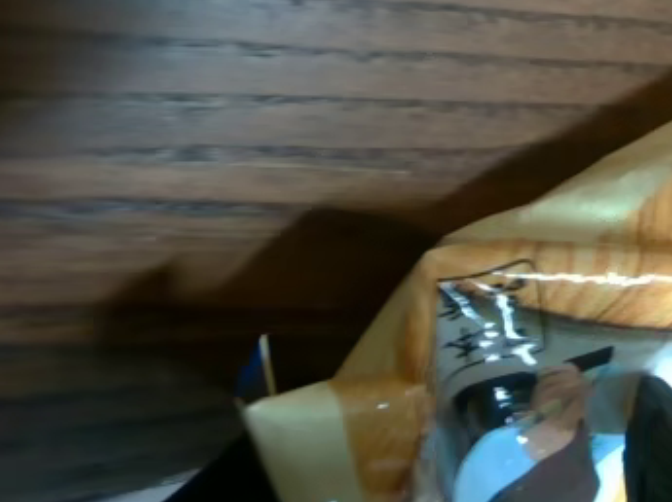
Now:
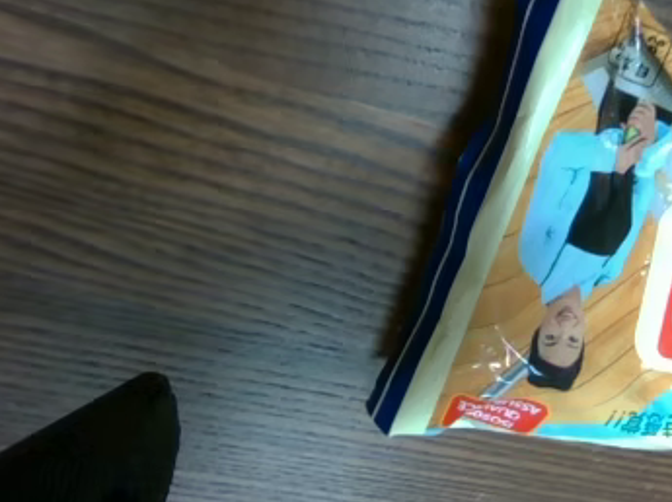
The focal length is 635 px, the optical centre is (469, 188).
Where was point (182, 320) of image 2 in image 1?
out of view
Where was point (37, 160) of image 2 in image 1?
out of view
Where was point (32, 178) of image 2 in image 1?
out of view
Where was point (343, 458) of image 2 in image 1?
out of view
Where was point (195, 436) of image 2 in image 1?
out of view
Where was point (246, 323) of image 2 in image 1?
out of view
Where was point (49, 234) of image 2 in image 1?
out of view
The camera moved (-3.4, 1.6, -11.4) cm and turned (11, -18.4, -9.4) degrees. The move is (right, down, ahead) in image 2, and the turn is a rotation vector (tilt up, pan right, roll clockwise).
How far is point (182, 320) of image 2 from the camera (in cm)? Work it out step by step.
In image 1: out of view, so can't triangulate
Depth by eye ≈ 18.2 cm
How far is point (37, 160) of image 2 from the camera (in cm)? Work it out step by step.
In image 1: out of view, so can't triangulate
Depth by eye ≈ 16.3 cm
